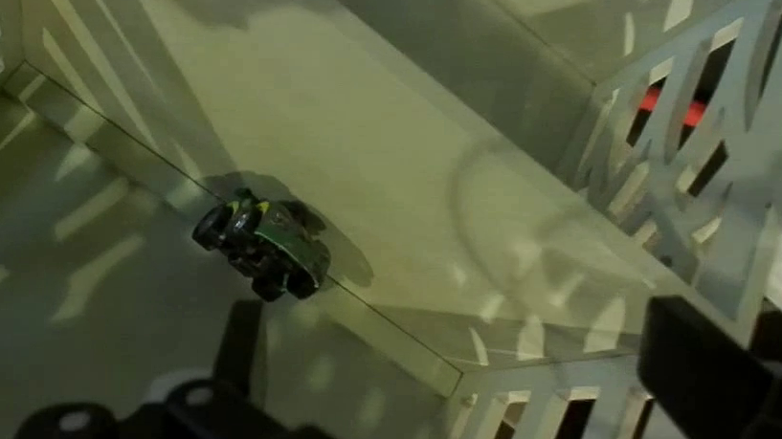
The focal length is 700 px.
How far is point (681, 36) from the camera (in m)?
0.559
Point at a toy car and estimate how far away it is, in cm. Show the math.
Location: (284, 243)
Endpoints: (223, 202), (322, 285)
Size in the image = √((322 − 223)² + (285 − 202)²) = 129 px
Physical size ≈ 7.7 cm
Distance = focal length × physical size / size in the image = 700 × 7.7 / 129 = 41.8 cm
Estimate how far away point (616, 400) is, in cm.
35.9
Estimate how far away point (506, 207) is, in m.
0.323
